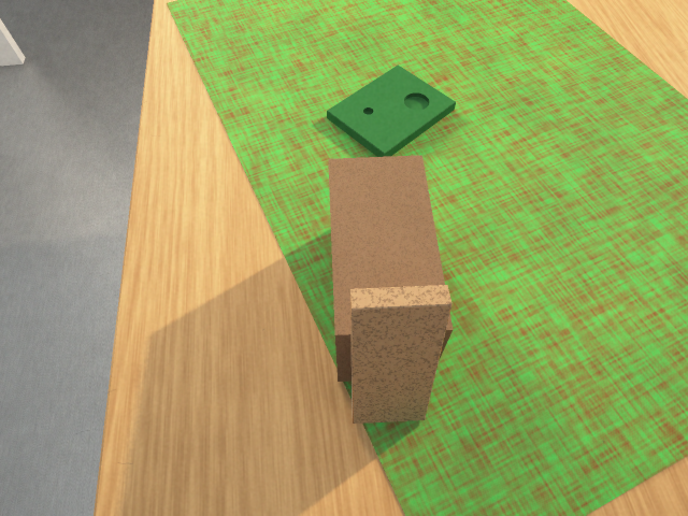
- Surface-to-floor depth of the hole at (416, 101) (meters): 0.004 metres
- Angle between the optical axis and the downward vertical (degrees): 32 deg
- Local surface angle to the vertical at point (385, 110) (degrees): 90 deg
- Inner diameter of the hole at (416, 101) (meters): 0.021 metres
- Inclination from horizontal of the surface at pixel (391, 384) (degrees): 78 deg
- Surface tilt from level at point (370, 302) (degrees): 10 deg
